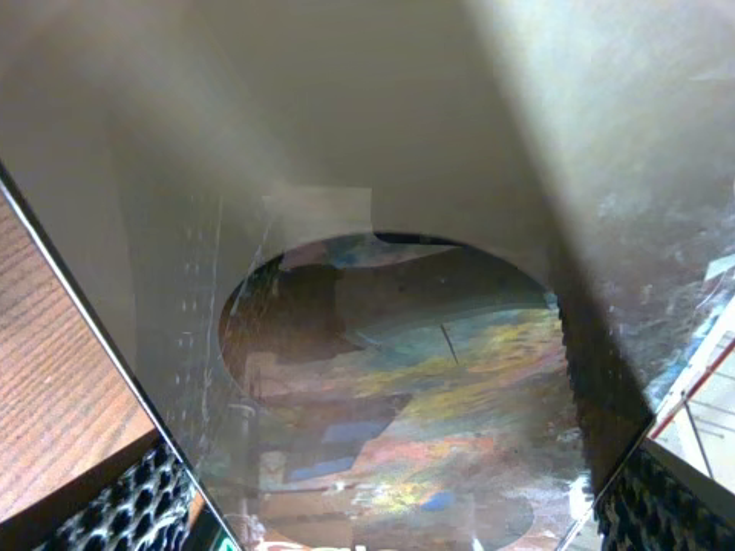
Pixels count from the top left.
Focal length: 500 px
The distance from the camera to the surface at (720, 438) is 132.6 inches.
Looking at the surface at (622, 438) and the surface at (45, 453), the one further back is the surface at (45, 453).
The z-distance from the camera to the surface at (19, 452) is 6.4 inches.
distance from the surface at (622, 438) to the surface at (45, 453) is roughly 7.2 inches
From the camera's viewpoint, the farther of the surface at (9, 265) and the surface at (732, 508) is the surface at (9, 265).
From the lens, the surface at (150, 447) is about 3.4 inches away.
